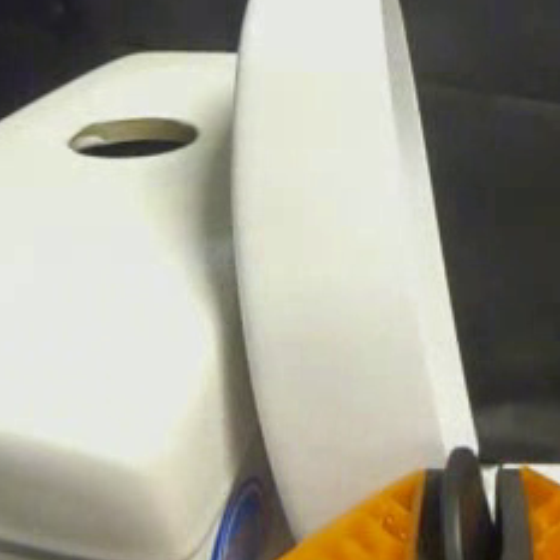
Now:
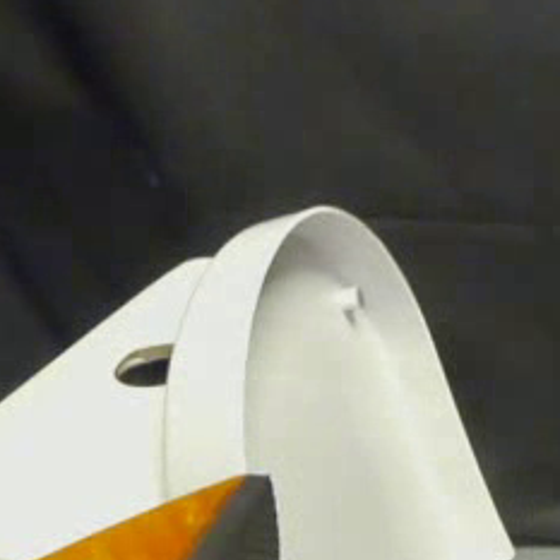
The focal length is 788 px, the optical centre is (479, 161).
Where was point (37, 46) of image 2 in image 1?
out of view
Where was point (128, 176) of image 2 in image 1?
[21, 9]
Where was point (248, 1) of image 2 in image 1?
out of view
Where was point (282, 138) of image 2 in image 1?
out of view
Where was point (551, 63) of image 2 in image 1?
out of view
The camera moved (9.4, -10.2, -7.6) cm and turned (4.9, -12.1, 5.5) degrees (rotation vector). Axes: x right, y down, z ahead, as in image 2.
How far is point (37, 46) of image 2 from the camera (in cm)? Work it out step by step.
Same point in image 1: out of view, so can't triangulate
Depth ≈ 87.0 cm
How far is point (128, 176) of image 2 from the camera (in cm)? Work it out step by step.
Same point in image 1: (21, 9)
Lens distortion: too large to triangulate
Depth ≈ 91.4 cm
